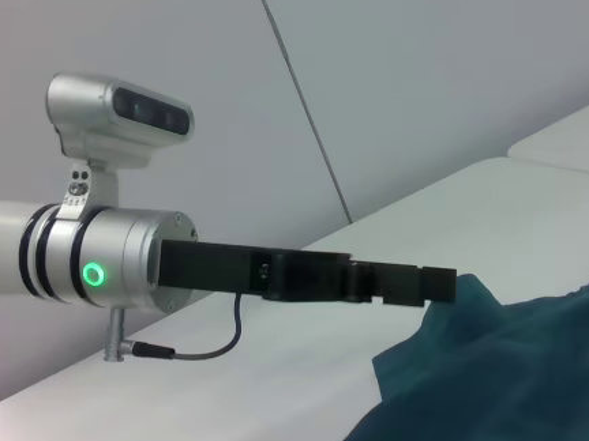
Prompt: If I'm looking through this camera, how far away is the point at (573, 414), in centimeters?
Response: 42.7 centimeters or so.

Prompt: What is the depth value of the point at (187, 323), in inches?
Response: Approximately 31.4 inches.

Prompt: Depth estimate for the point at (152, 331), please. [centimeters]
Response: 82.0 centimeters or so.

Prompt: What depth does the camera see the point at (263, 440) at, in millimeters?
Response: It's 545 millimeters away.

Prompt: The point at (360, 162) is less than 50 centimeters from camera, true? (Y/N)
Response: N

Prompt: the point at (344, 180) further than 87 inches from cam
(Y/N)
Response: N

